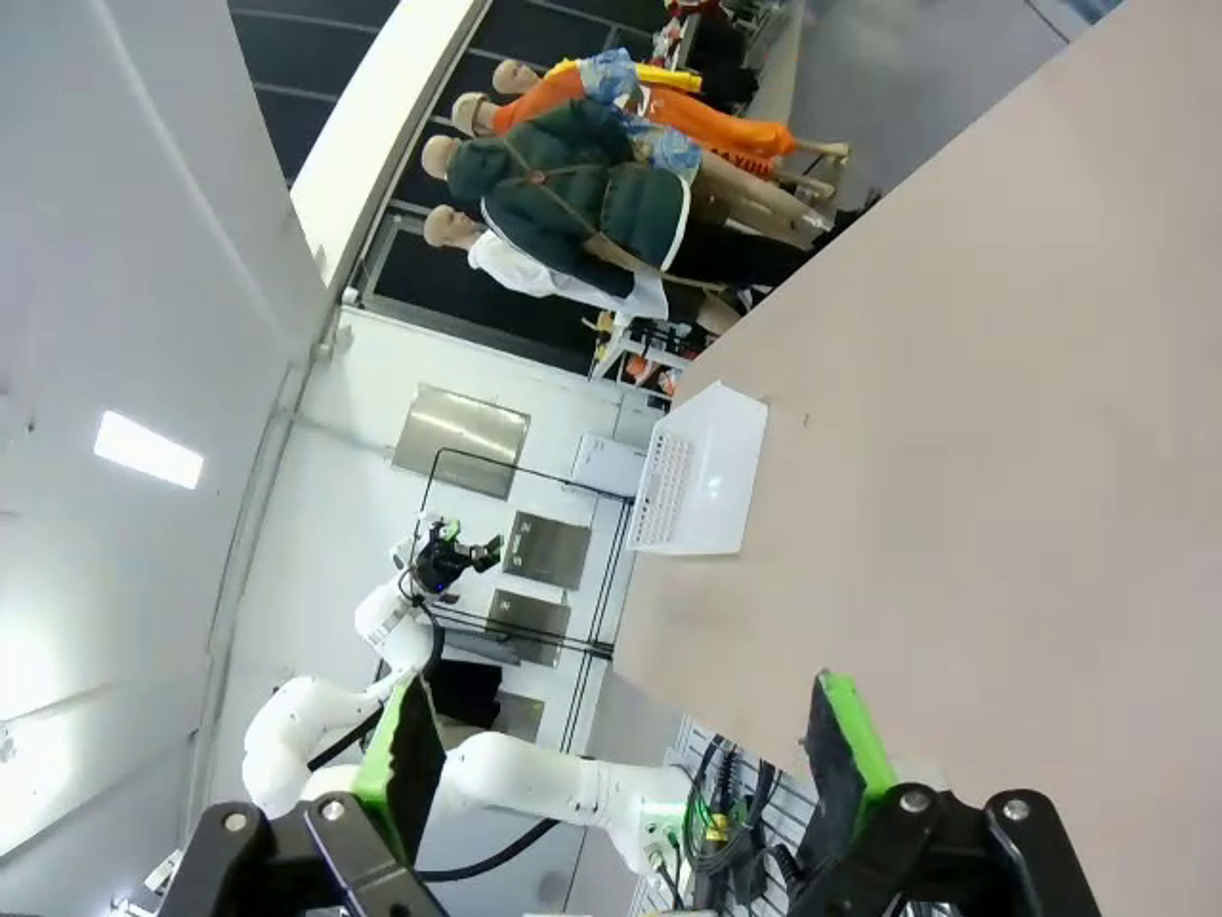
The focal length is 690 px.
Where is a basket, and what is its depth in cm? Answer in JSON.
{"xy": [673, 488], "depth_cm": 99.6}
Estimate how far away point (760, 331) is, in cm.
94.4
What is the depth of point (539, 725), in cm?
406.7
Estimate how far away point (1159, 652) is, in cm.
26.2
